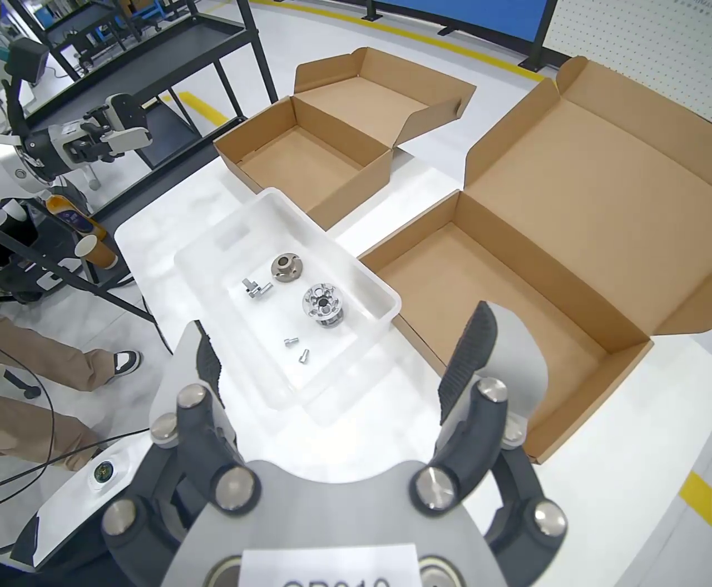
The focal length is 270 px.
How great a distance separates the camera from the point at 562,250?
34.5cm

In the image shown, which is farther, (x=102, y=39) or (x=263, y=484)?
(x=102, y=39)

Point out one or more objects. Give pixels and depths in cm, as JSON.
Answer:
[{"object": "bottle", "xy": [72, 215], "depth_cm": 65.5}, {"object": "hub", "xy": [286, 268], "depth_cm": 44.8}, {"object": "screws", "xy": [304, 357], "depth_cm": 39.9}, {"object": "bracket", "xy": [257, 289], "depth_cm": 44.5}]

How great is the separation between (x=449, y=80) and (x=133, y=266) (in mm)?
740

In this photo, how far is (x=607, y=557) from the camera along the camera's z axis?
272mm

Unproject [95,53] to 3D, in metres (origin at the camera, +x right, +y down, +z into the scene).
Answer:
(-2.425, -2.310, 2.080)

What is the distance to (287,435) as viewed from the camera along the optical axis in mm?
362

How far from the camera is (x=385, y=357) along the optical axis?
0.387m

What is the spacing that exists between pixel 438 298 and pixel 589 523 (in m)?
0.316

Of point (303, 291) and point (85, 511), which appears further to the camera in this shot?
point (85, 511)

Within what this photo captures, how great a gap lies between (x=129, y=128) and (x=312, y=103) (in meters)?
0.368

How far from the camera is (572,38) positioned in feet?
3.725

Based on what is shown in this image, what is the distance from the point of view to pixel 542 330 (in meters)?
0.379

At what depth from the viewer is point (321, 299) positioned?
40.3 cm

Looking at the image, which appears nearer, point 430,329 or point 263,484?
point 263,484

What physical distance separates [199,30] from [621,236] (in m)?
1.064

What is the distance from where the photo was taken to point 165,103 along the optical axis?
1816mm

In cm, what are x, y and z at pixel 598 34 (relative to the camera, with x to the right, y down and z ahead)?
(111.6, -124.2, 105.0)
